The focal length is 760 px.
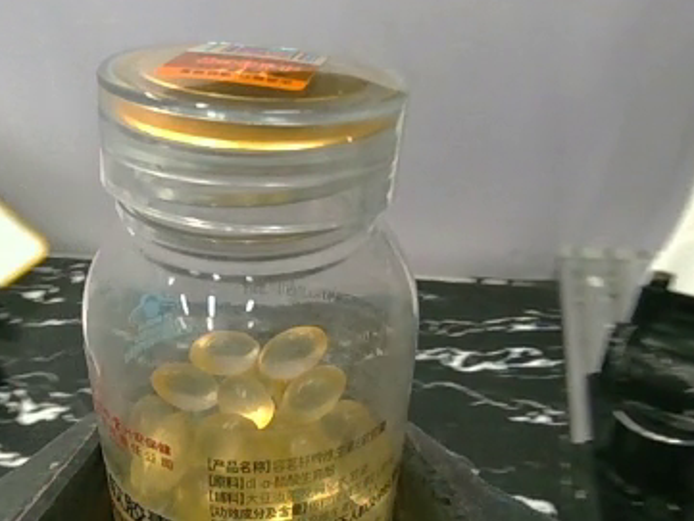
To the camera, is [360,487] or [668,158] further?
[668,158]

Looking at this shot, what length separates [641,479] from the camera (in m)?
0.50

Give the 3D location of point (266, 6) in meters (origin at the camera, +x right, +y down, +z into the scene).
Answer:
(-0.073, -0.223, 0.691)

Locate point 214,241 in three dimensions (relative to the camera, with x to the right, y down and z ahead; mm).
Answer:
(-16, -2, 88)

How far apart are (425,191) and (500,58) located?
13.8 cm

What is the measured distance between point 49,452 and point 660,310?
39.9 centimetres

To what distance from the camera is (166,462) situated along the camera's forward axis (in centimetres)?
9.8

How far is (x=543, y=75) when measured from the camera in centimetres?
68.9

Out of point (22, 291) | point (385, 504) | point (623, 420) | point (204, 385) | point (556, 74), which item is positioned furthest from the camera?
point (22, 291)

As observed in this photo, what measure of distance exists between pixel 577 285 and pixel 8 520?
0.69 metres

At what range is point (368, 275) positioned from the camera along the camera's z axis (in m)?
0.10

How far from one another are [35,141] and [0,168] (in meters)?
0.06

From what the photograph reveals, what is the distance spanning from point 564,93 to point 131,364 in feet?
2.14

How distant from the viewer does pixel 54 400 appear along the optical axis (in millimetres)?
601

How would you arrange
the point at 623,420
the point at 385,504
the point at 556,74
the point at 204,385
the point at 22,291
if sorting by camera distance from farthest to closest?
the point at 22,291, the point at 556,74, the point at 623,420, the point at 385,504, the point at 204,385

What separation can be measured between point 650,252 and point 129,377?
734 millimetres

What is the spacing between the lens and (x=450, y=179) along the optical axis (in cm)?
74.7

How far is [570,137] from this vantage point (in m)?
0.71

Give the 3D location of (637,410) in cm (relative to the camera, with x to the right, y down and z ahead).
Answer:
(17.1, 9.0, 45.9)

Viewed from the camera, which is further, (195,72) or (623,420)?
(623,420)

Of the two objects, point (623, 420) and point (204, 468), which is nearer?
point (204, 468)

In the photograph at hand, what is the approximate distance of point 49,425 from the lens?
0.58 metres

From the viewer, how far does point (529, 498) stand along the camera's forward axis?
51.0cm
